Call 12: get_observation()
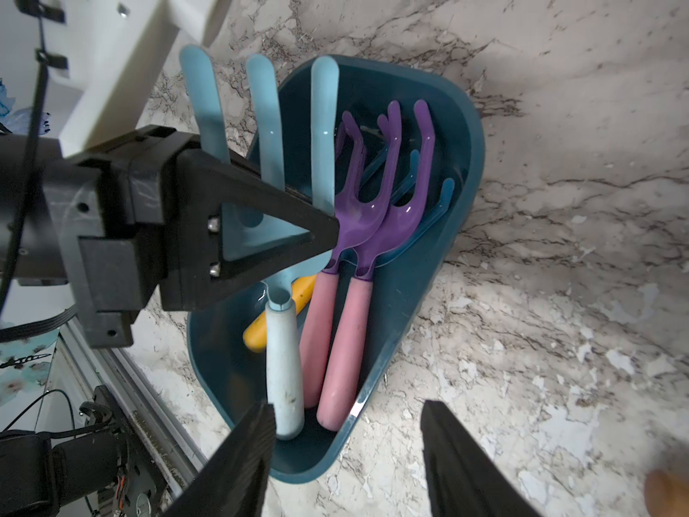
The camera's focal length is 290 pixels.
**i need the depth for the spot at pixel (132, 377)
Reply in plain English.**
Roughly 40.3 cm from the viewpoint.

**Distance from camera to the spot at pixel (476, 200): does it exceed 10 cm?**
yes

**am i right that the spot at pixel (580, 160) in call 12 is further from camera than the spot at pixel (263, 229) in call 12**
yes

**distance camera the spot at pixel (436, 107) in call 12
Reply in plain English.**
The depth is 16.6 cm.

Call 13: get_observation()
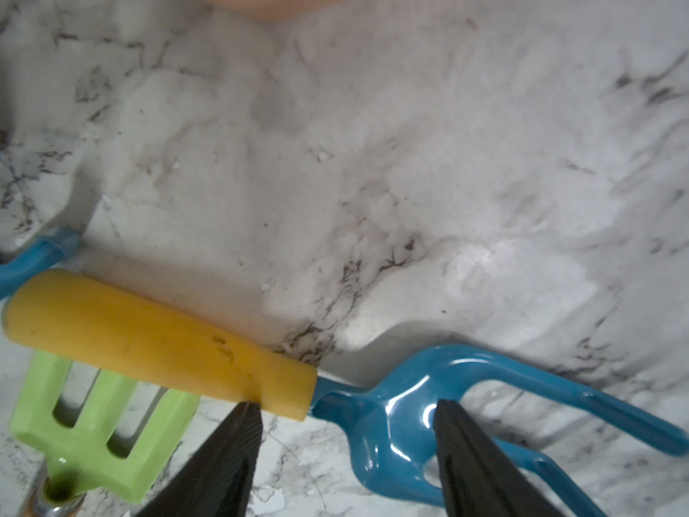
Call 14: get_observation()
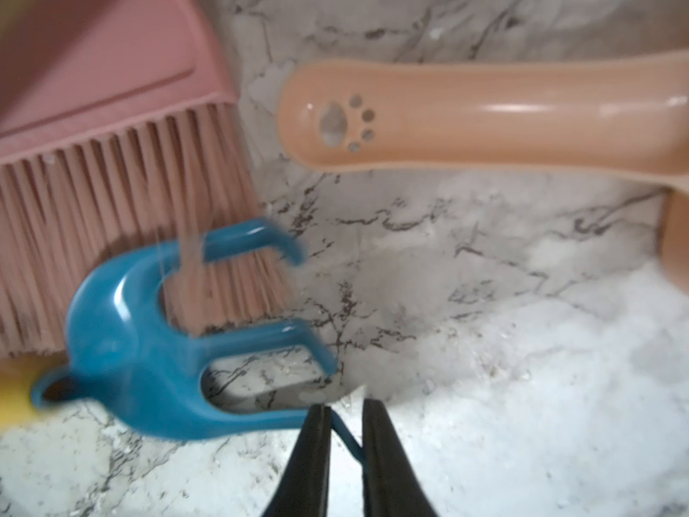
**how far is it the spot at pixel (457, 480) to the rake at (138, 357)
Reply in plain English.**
Around 11.6 cm, point to point.

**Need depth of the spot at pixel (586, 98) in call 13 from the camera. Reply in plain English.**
7.7 cm.

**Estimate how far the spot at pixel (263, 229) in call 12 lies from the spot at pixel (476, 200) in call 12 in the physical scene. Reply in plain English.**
Looks like 14.4 cm.

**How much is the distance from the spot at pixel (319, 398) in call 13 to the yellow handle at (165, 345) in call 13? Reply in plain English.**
roughly 5.6 cm

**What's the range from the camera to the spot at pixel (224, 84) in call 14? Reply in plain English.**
I'd say 7.8 cm.

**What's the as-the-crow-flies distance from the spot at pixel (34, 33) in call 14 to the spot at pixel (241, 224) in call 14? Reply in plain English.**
~7.6 cm

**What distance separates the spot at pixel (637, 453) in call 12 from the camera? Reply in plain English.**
Maybe 15.0 cm.

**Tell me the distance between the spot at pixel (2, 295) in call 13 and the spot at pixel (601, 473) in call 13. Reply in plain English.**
Close to 23.5 cm.

